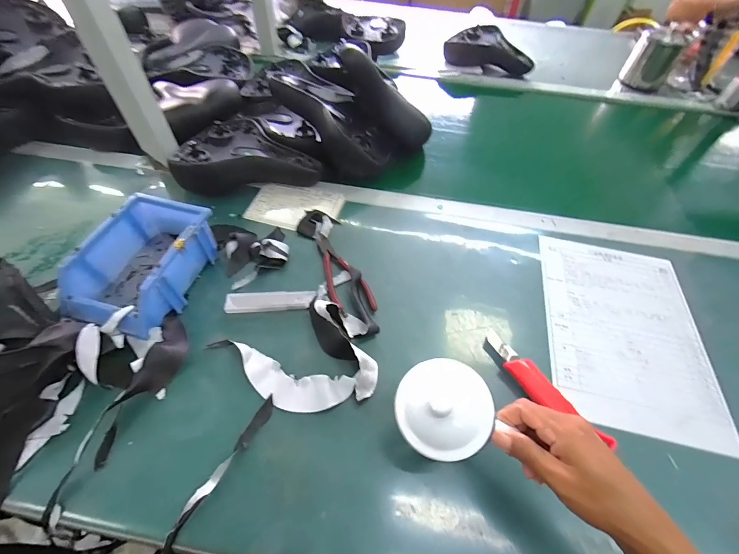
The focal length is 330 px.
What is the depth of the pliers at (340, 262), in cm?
48.3
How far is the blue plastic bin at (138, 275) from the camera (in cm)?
43.7
